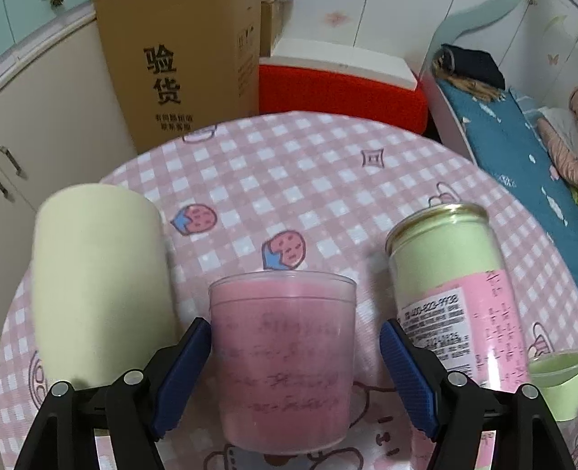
Point (284, 166) — depth? Report lengths in cm. Answer in JSON. Answer: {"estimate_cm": 21.7}
depth from camera for point (126, 231)
Report lengths in cm. Answer in JSON. Answer: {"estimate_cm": 10.8}
depth of point (290, 224)
Report lengths in cm. Answer in JSON. Answer: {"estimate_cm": 18.9}
Which would the camera see as farther away: point (157, 51) or point (514, 360)? Answer in JSON. Answer: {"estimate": "point (157, 51)"}
Is point (245, 355) less than 7 centimetres away from where the picture was taken? Answer in JSON. Answer: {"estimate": false}
What's the distance to point (389, 313) from the camera position? Report lengths in cm. Answer in JSON. Answer: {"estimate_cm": 15.9}
